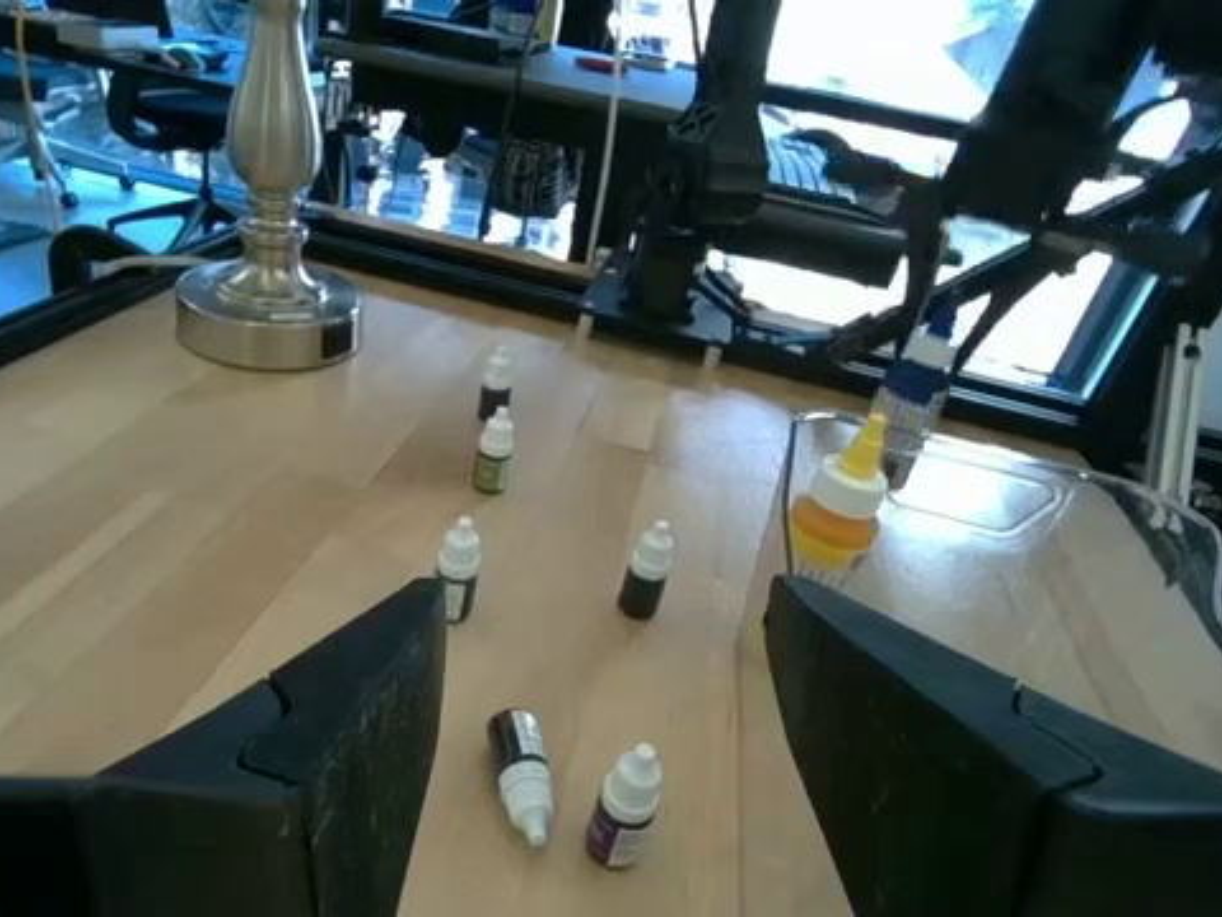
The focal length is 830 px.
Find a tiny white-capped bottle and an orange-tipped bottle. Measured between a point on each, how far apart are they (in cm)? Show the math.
Tiny white-capped bottle: pixel (459, 551), depth ~ 34.8 cm
Orange-tipped bottle: pixel (833, 513), depth ~ 32.4 cm
Gap across the image ~ 15.0 cm
Depth gap = 34.8 - 32.4 = 2.4 cm
Distance = sqrt(gap across the image**2 + depth gap**2) = sqrt(15.0**2 + 2.4**2) = 15.2 cm
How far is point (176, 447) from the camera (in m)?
0.45
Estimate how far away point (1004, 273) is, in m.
0.43
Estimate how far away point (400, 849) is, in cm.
8.5
